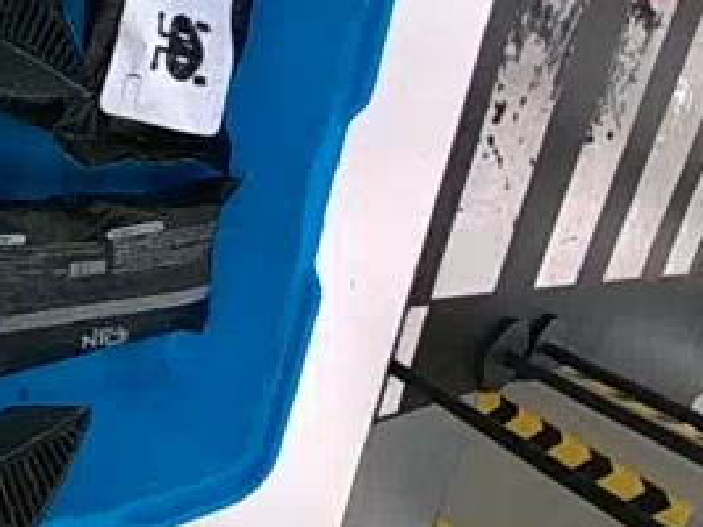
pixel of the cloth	not in this picture
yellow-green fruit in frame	no
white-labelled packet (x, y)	x=172, y=48
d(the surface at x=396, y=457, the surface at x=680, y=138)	2.21 m
